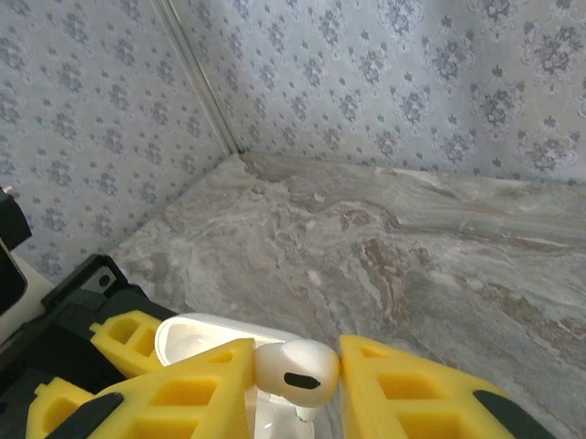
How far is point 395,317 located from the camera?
383 millimetres

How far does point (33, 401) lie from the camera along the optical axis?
0.123m

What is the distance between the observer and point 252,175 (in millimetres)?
756

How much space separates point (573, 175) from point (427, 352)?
1.017ft

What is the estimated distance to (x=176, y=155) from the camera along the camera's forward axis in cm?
81.8

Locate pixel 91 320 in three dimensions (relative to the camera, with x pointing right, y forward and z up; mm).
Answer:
(-85, 148, -42)

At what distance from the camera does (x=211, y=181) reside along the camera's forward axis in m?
0.797

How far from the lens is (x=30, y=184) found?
627mm

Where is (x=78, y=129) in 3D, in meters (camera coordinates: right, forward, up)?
(-0.404, 0.663, 0.170)

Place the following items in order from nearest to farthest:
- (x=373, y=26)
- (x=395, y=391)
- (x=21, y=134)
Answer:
1. (x=395, y=391)
2. (x=373, y=26)
3. (x=21, y=134)

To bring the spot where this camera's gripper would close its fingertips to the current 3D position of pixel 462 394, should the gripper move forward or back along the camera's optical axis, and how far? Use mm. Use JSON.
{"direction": "back", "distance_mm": 32}

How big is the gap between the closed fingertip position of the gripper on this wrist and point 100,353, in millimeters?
100

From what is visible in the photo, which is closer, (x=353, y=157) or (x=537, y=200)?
(x=537, y=200)

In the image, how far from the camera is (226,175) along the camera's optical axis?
79.7cm

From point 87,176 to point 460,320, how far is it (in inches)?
27.02

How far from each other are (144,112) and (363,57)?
47.0 cm

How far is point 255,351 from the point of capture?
0.088 m

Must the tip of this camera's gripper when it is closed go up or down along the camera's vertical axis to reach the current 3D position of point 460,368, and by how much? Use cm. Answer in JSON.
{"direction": "down", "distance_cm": 9.9}

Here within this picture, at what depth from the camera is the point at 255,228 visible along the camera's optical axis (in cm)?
60.0

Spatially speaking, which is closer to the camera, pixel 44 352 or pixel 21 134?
pixel 44 352

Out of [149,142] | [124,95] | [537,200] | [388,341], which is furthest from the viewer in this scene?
[149,142]

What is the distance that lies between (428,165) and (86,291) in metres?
0.536

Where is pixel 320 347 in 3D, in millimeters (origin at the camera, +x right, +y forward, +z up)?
(7, 87, -31)

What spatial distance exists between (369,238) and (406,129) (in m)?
0.198

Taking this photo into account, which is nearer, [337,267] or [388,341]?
[388,341]

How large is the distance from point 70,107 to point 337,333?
61.8 centimetres

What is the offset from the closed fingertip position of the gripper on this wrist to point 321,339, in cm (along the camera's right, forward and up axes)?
(2.9, 29.8, -9.6)
